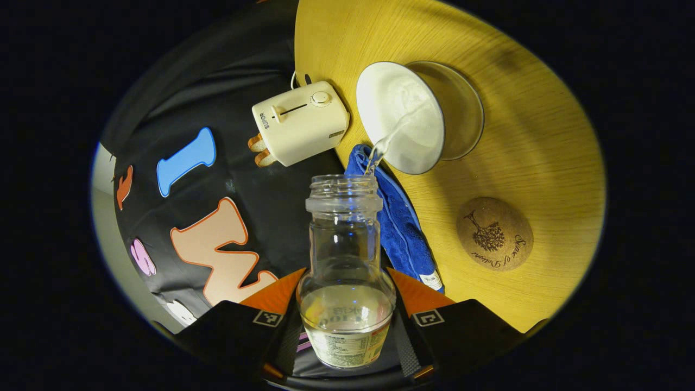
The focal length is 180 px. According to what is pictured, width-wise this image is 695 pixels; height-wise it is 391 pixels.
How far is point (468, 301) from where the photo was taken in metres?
0.06

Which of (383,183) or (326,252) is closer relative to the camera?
(326,252)

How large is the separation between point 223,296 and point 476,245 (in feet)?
1.92

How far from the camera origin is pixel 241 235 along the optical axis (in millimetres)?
370

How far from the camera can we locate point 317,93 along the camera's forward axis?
21.9 cm

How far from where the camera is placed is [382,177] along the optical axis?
10.70 inches

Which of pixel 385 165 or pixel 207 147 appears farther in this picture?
pixel 207 147

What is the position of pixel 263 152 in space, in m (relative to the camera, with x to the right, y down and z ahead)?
(-0.162, -0.101, 0.300)

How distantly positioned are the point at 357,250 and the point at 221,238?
0.43 m

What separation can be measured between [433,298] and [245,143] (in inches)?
20.72

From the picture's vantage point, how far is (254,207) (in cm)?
39.2

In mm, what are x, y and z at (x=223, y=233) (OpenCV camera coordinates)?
(-316, 103, 355)

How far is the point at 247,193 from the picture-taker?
15.43 inches

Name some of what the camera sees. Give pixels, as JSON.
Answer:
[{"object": "teacup", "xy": [401, 117]}, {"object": "coaster", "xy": [494, 234]}]

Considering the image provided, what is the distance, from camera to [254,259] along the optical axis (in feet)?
1.21

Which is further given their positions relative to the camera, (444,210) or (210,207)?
(210,207)

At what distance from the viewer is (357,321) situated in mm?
71

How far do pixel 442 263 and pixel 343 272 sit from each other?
24.7cm
